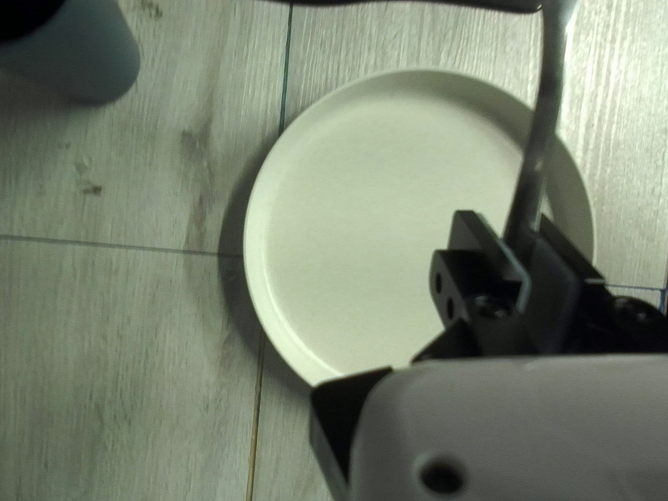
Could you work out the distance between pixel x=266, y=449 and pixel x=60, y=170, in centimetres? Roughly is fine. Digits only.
26
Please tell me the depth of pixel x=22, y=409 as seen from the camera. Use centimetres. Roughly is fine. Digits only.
35
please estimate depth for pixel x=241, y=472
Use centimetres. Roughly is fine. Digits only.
37
